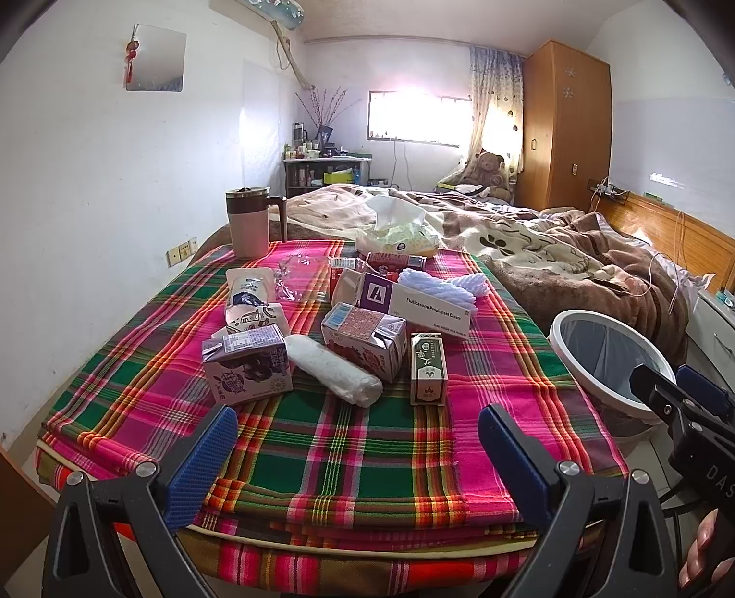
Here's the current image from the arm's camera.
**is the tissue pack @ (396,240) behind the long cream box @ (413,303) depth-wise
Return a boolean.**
True

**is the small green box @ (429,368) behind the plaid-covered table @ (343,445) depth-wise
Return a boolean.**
True

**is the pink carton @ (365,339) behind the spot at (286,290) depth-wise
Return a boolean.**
False

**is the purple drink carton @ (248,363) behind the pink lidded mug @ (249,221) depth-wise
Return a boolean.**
False

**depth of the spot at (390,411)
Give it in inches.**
9.1

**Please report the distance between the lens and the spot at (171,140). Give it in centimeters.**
109.8

